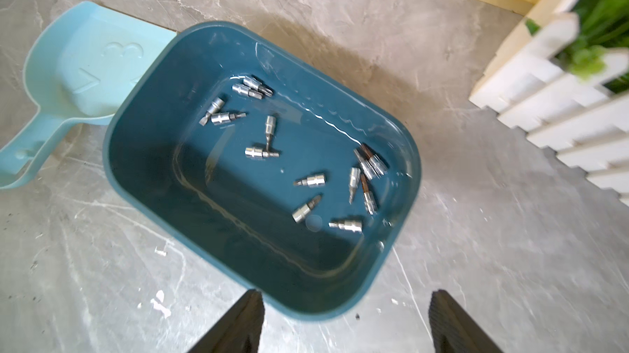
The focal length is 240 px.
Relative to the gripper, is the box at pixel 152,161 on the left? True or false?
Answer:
True.
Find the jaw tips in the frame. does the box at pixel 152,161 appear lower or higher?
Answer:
Higher.
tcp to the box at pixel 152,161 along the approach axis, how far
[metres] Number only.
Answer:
0.152
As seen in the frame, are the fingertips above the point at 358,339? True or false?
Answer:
True.
